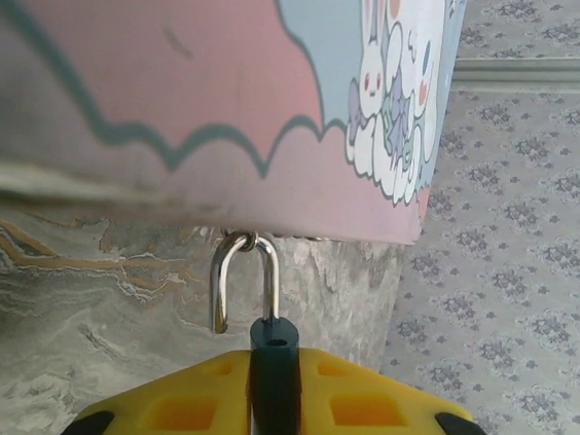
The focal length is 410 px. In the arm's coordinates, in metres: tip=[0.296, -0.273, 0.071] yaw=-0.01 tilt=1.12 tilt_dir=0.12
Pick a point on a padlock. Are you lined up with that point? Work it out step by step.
Padlock: at (275, 378)
Spot straight below the gripper: (97, 313)
Error right in the image: about -0.009 m (measured parallel to the ground, though from here the point appears right of the landing spot)
Error up in the image: about 0.007 m (measured parallel to the ground, though from here the point appears below the landing spot)
Image right, in the arm's axes = (cos(yaw), sin(yaw)) = (cos(-0.01), sin(-0.01)) = (1.000, -0.010)
Image up, in the arm's axes = (-sin(yaw), cos(yaw)) = (0.010, 1.000)
Move = error right * image right + error up * image up = -0.009 * (1.000, -0.010) + 0.007 * (0.010, 1.000) = (-0.009, 0.007) m
New position = tip + move = (0.296, -0.273) + (-0.009, 0.007) = (0.287, -0.266) m
Length of the move = sqrt((-0.009)^2 + 0.007^2) = 0.011 m
Lined up (within 0.02 m)? 0.011 < 0.02, so yes
